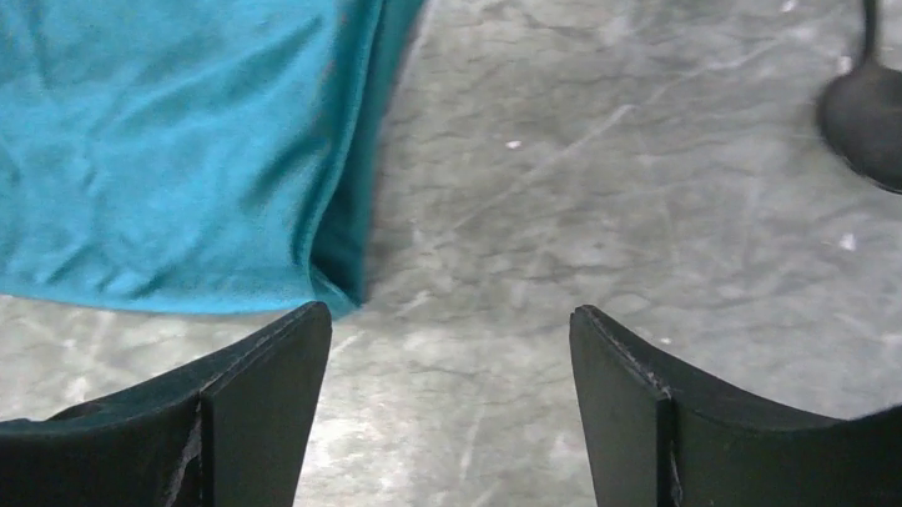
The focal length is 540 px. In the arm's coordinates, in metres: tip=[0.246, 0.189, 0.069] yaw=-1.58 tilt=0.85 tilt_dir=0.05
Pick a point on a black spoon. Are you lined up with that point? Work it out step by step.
Black spoon: at (892, 127)
Going straight down, the gripper lands at: (467, 292)
Offset right in the picture ~ 0.152 m
Offset up in the picture ~ 0.061 m
Picture right, in the arm's axes = (cos(yaw), sin(yaw)) = (cos(-1.58), sin(-1.58)) = (-0.009, -1.000)
Picture up, in the arm's axes = (-sin(yaw), cos(yaw)) = (1.000, -0.009)
Move = offset right * picture right + offset up * picture up = 0.152 * (-0.009, -1.000) + 0.061 * (1.000, -0.009) = (0.060, -0.153) m
Goal = tip + move = (0.246, 0.189) + (0.060, -0.153) = (0.306, 0.036) m
Length of the move = sqrt(0.060**2 + (-0.153)**2) = 0.164 m
Lined up (within 0.02 m)? 0.164 >= 0.02, so no
